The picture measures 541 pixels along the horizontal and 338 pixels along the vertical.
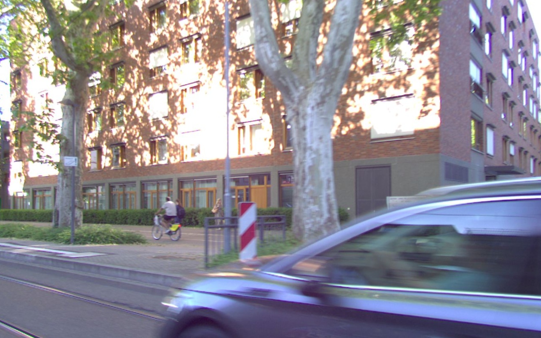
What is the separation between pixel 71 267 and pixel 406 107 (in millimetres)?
15322

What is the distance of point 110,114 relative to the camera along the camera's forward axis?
1307 inches

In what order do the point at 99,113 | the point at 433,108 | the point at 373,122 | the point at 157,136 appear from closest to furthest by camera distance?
1. the point at 433,108
2. the point at 373,122
3. the point at 157,136
4. the point at 99,113

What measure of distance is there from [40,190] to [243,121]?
1016 inches

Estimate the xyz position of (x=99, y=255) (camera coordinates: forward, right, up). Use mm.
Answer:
(10383, -4320, -2119)

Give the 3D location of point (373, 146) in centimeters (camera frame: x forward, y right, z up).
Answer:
(2000, 474, 99)

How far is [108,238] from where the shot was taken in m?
13.9

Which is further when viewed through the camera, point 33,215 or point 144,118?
point 33,215

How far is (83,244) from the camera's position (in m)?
13.2

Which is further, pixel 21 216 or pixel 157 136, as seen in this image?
pixel 21 216

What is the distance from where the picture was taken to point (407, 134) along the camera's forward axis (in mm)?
19048

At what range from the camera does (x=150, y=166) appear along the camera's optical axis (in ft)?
98.2

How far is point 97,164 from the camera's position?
34.0m

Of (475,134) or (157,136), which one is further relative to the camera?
(157,136)

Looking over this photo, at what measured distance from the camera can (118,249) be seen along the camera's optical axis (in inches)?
493

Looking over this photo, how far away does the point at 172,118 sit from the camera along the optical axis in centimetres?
2863

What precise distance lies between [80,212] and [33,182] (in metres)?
30.4

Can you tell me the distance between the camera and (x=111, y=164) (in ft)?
107

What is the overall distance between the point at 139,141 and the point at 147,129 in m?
1.17

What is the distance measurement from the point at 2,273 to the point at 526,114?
46.4m

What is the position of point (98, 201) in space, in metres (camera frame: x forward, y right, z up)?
(34.14, -14.21, -2.62)

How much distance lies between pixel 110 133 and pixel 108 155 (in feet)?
5.46

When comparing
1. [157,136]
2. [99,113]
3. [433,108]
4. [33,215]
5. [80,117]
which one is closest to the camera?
[80,117]
